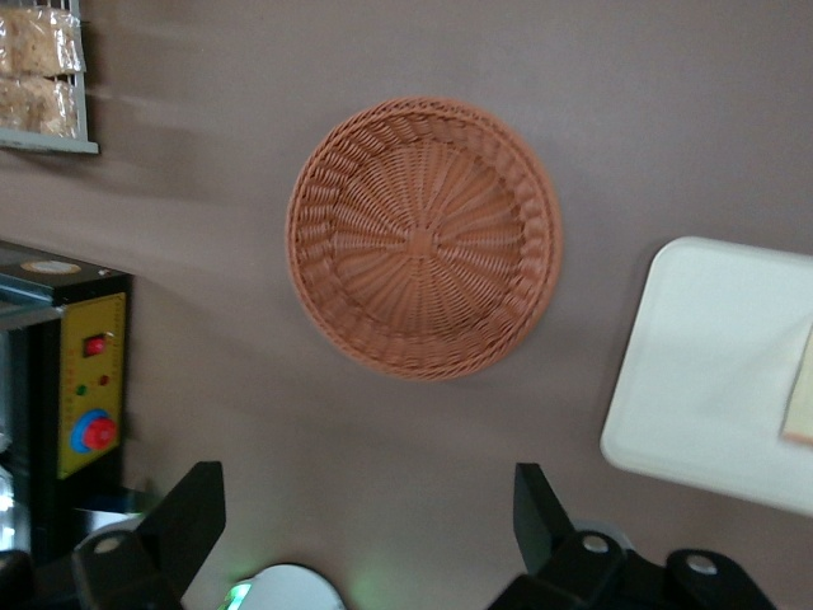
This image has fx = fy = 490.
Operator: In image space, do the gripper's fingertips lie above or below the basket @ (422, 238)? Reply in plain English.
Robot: The gripper's fingertips appear below the basket @ (422, 238) in the photo.
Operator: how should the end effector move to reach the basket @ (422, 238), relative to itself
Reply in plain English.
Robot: It's 1.1 inches right, 2.7 inches up and 16.0 inches forward.
